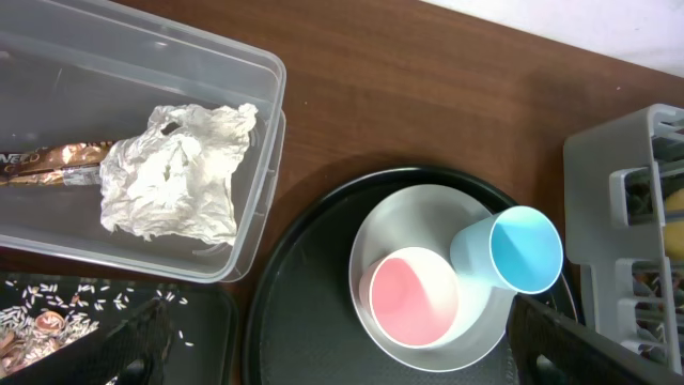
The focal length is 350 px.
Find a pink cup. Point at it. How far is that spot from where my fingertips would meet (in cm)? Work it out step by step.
Where the fingertips would meet: at (339, 316), depth ≈ 9.5 cm
Pink cup: at (409, 281), depth ≈ 28.7 cm
Forward = object depth − fingertip depth = 28.7 − 9.5 = 19.2 cm
Right of the fingertips ≈ 5.6 cm
Down from the fingertips ≈ 3.9 cm
Total distance = √(forward² + right² + down²) = √(19.2² + 5.6² + 3.9²) = 20.4 cm
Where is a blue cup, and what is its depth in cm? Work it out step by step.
Location: (507, 249)
Edges: (499, 287), (518, 207)
Apparent size = √((518 − 499)² + (287 − 207)²) = 82 px
True size ≈ 7.7 cm
Depth = focal length × true size / apparent size = 350 × 7.7 / 82 = 32.9 cm
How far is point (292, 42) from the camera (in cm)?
40.6
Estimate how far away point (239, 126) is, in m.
0.347
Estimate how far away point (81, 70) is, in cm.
34.1
